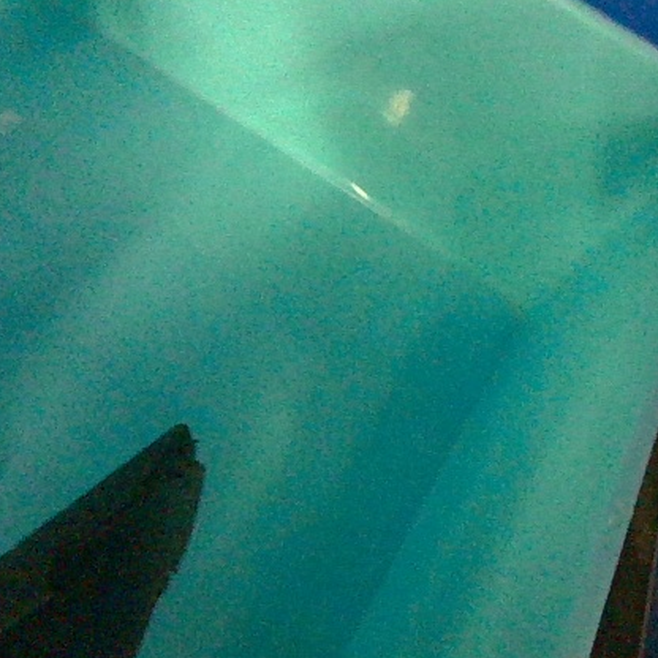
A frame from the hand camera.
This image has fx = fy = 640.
Question: How much lateral travel brings the tool tip in line with the turquoise bin?
[A] left 1.6 inches [B] right 1.6 inches
Answer: A

Question: How far ahead along the tool axis is the turquoise bin from the TCP?
[A] 20.1 inches [B] 10.6 inches [C] 5.6 inches [D] 2.9 inches
Answer: C

